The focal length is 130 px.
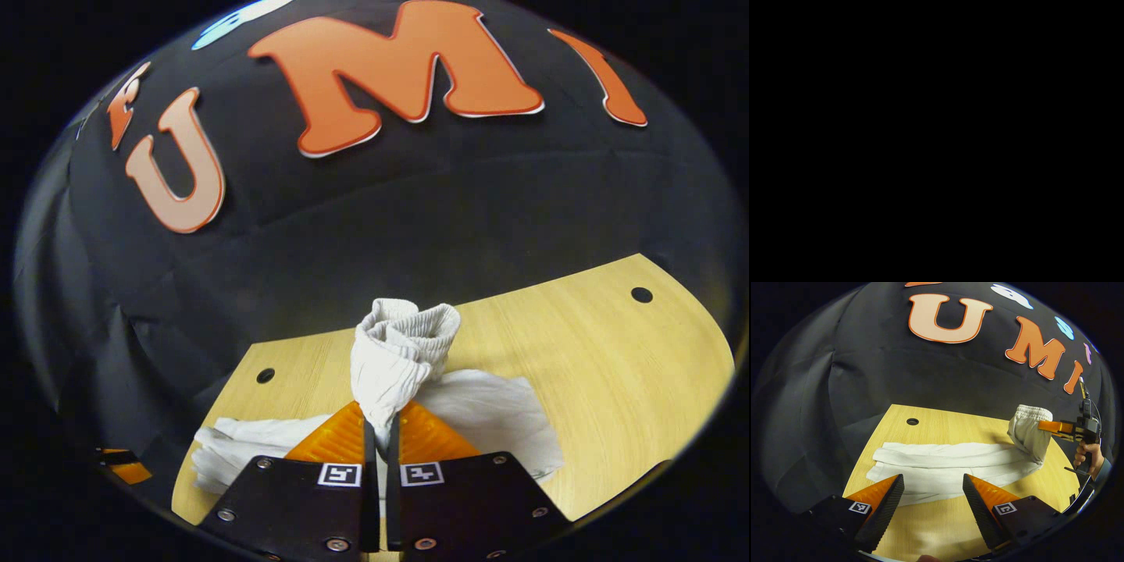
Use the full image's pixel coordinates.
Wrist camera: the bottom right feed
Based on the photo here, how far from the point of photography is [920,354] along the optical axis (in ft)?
1.43

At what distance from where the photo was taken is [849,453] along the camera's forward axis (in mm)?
556

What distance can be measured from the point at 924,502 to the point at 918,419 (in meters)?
0.42

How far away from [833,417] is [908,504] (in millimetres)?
528

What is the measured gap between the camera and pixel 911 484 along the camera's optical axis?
0.29 metres

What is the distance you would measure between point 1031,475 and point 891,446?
0.57m

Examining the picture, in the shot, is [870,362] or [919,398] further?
[919,398]

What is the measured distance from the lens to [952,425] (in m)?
0.59

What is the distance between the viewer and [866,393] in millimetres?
531

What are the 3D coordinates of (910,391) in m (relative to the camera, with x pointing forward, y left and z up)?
(0.585, 0.134, 0.171)

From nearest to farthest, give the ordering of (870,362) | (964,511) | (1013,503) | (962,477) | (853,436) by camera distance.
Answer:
(1013,503) → (964,511) → (962,477) → (870,362) → (853,436)

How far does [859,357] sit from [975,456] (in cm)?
66.0

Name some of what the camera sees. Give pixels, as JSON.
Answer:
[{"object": "wooden table", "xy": [942, 523]}]

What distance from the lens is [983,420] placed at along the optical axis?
2.271 feet

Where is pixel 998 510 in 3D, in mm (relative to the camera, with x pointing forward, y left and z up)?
(59, -45, -71)

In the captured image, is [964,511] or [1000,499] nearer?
[1000,499]

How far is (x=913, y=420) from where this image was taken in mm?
570

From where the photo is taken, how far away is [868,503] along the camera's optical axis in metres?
0.07
